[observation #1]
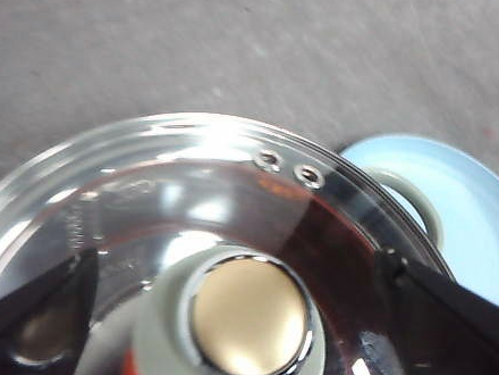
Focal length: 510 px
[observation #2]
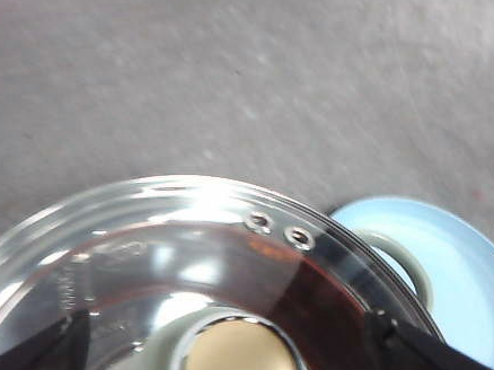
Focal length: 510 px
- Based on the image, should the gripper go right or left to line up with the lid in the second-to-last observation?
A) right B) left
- B
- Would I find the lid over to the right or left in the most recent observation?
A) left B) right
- A
